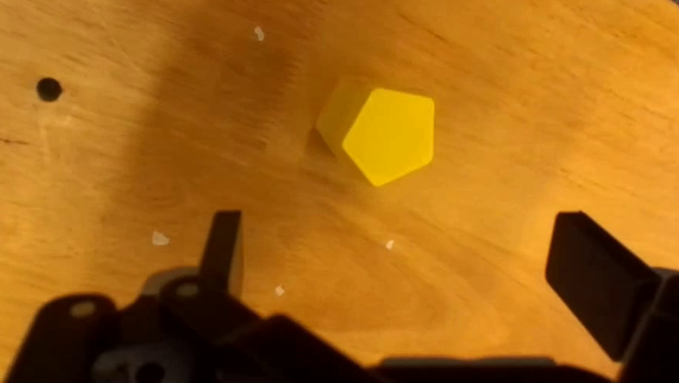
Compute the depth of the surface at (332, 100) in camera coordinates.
0.25m

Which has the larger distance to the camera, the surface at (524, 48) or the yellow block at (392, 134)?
the surface at (524, 48)

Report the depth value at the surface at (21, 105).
0.22m

